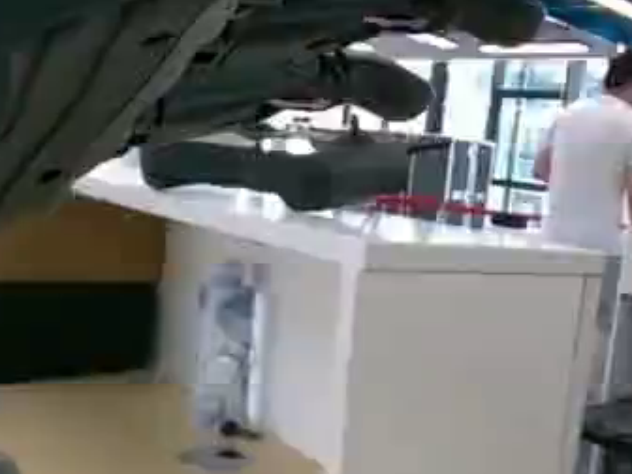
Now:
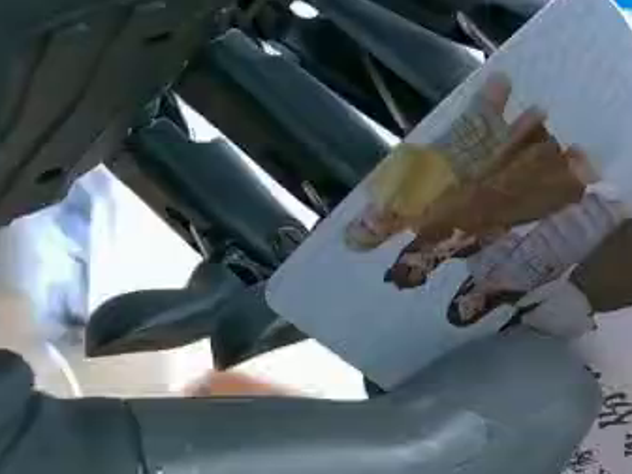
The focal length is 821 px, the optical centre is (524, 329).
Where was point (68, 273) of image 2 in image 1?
[214, 374]
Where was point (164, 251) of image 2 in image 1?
[312, 355]
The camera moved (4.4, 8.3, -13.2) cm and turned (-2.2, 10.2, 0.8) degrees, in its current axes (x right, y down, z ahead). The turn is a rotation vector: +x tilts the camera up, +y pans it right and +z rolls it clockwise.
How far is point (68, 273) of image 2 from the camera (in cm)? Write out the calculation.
Same point in image 1: (214, 374)
Lens distortion: small
Corrected for the turn = (214, 374) rotated by (2.2, -10.2, -0.8) degrees = (34, 351)
Parallax in y = 351 - 273 = 78 px
Pixels from centre = 351 - 329 = 22 px
Depth = (focal length · move down - pixels from centre · move ahead) / parallax = (821 · 8.3 - 22 · (-13.2)) / 78 = (6814.3 - (-290.4)) / 78 = 7104.7 / 78 = 91.1 cm
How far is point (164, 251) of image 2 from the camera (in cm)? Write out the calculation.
Same point in image 1: (312, 355)
Lens distortion: small
Corrected for the turn = (312, 355) rotated by (2.2, -10.2, -0.8) degrees = (147, 328)
Parallax in y = 328 - 251 = 77 px
Pixels from centre = 328 - 329 = -1 px
Depth = (focal length · move down - pixels from centre · move ahead) / parallax = (821 · 8.3 - (-1) · (-13.2)) / 77 = (6814.3 - 13.2) / 77 = 6801.1 / 77 = 88.3 cm
